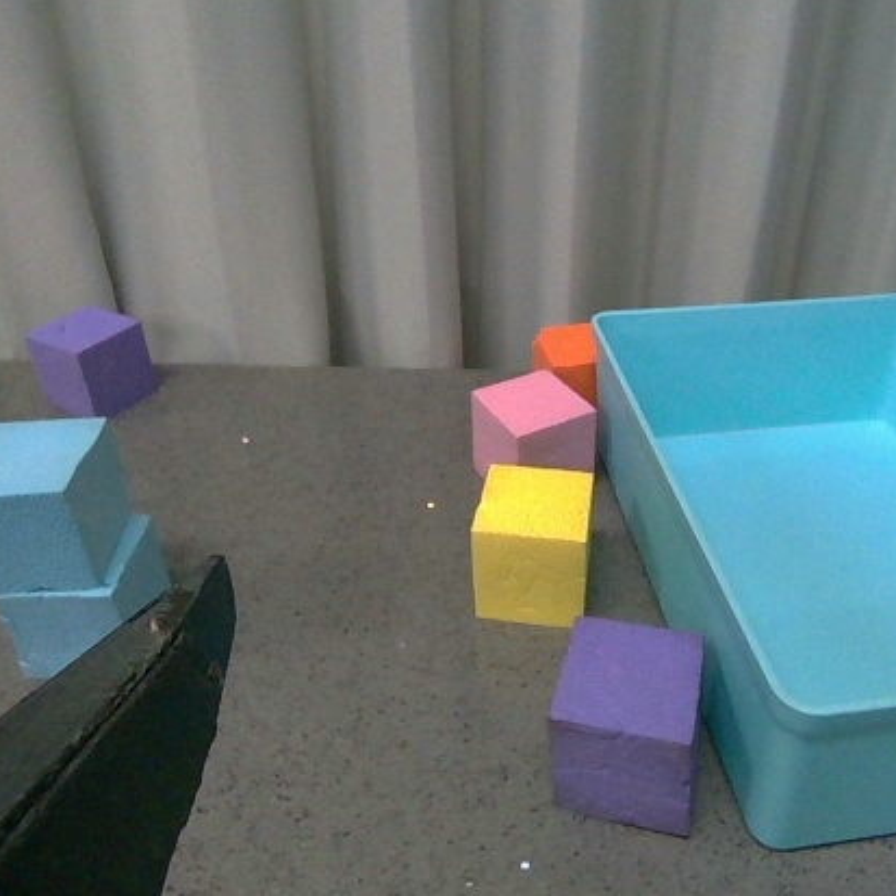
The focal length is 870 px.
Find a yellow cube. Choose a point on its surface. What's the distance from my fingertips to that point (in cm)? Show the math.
Where the fingertips would meet: at (568, 580), depth ≈ 10.0 cm
Yellow cube: at (530, 532), depth ≈ 43.7 cm
Forward = object depth - fingertip depth = 43.7 - 10.0 = 33.7 cm
Right of the fingertips ≈ 0.7 cm
Down from the fingertips ≈ 5.2 cm
Total distance = √(forward² + right² + down²) = √(33.7² + 0.7² + 5.2²) = 34.1 cm
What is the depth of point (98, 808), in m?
0.072
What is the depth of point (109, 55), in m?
0.620
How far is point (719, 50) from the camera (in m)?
0.612
